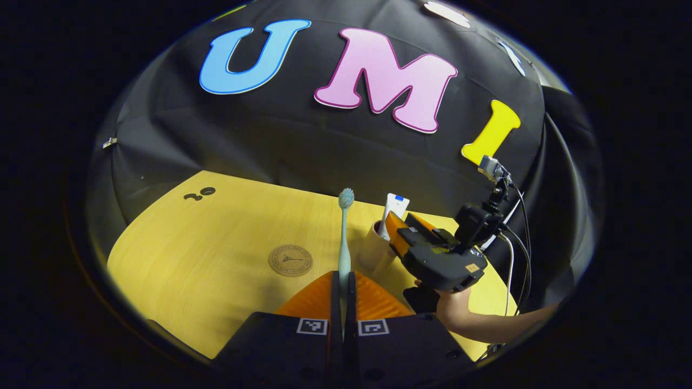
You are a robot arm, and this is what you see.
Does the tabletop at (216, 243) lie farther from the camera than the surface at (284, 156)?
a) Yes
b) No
b

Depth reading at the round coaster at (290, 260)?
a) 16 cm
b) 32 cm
b

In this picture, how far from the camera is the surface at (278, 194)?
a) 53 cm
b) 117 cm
a

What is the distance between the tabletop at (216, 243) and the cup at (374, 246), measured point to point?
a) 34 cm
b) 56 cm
a

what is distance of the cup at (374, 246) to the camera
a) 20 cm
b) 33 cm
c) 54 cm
b

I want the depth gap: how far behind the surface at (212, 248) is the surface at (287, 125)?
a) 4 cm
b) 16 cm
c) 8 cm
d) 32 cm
b

